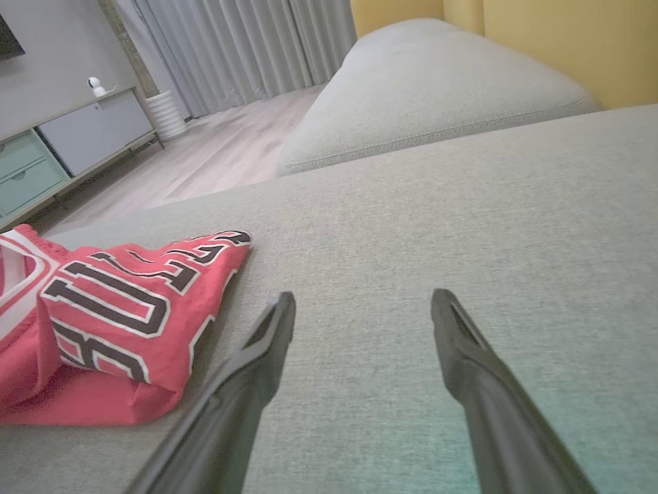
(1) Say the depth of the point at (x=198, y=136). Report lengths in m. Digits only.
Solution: 2.970
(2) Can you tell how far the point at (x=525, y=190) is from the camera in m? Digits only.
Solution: 0.233
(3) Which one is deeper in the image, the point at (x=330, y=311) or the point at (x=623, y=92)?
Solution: point at (x=623, y=92)
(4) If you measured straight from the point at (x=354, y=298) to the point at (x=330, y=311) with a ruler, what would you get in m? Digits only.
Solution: 0.016
